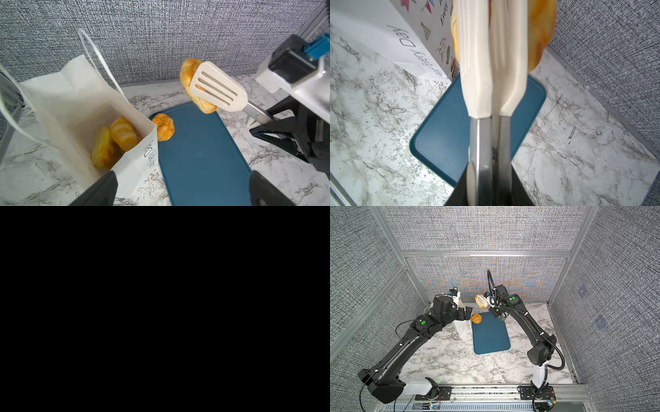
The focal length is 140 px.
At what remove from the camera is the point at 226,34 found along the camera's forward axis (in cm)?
52.2

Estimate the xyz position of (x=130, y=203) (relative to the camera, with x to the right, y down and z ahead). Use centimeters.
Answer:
(-9.1, 25.7, 38.6)

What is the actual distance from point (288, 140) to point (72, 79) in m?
0.387

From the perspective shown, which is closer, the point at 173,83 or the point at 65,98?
the point at 65,98

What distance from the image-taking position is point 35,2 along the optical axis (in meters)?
0.378

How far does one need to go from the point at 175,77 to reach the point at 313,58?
0.560 meters

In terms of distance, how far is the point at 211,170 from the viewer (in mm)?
418

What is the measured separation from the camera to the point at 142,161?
273mm

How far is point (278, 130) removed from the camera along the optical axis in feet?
0.523

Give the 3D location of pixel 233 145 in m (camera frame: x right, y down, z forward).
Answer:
(0.246, 0.142, 0.458)

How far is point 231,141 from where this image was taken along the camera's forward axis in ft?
1.517

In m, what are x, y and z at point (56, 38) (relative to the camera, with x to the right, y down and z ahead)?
(-0.326, -0.185, 0.454)

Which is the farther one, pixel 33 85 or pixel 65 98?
pixel 65 98

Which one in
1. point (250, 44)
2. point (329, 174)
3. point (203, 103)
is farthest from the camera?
point (250, 44)

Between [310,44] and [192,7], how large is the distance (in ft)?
1.346

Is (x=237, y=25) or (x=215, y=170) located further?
(x=237, y=25)

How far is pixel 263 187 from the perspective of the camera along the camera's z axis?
2.66 inches

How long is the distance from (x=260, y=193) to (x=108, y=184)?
3.63 inches

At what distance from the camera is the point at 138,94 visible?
0.578 meters

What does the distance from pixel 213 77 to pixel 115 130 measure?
0.261 metres

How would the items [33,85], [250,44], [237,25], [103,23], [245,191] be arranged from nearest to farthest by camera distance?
[33,85], [245,191], [103,23], [237,25], [250,44]

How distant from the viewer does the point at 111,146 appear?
0.352 meters

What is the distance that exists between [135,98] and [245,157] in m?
0.460
